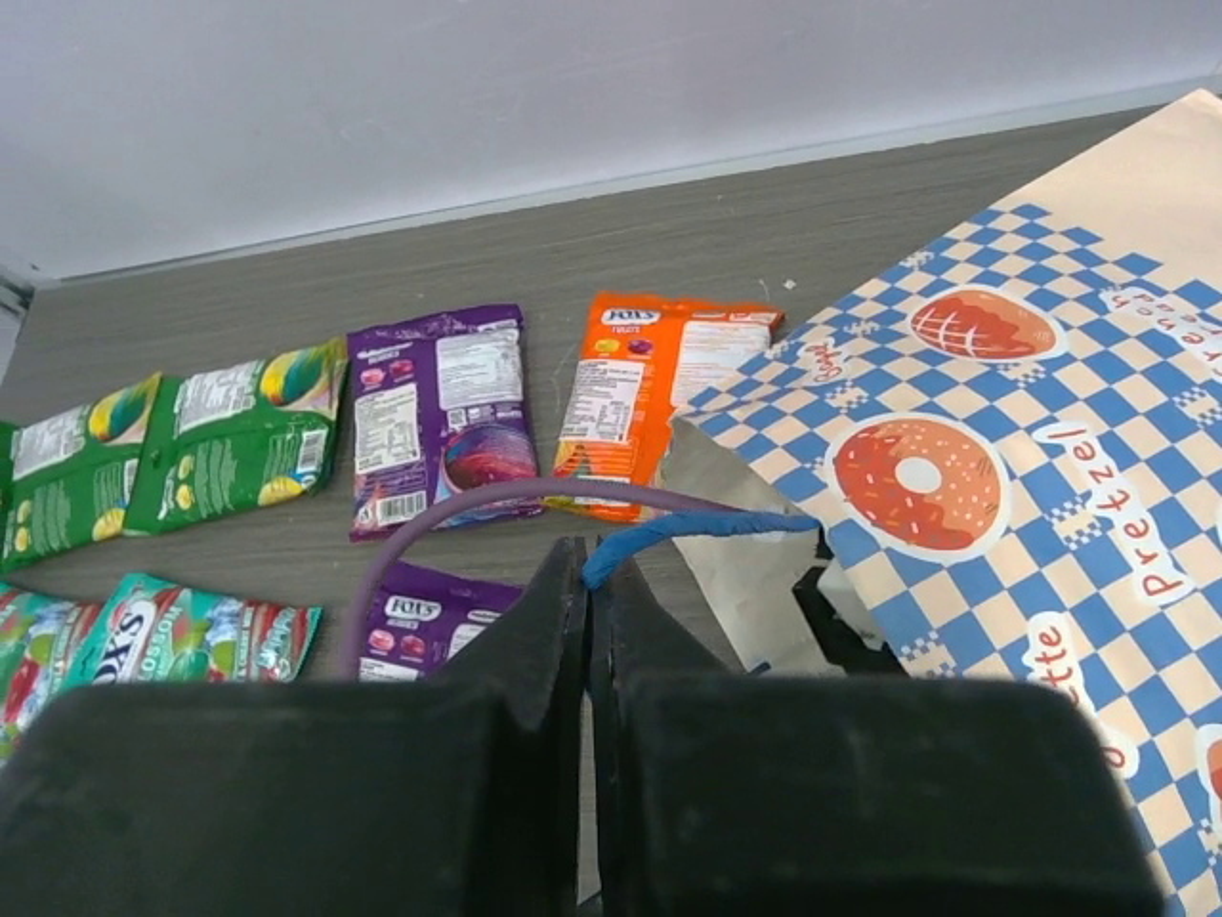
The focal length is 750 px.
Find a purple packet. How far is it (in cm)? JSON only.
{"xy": [443, 428], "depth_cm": 50.9}
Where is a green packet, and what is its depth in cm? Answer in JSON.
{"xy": [243, 438], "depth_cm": 54.9}
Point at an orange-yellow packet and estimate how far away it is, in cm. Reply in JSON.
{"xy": [655, 352], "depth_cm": 49.7}
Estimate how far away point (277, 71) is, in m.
0.52
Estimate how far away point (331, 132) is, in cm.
57.0
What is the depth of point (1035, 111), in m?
0.53
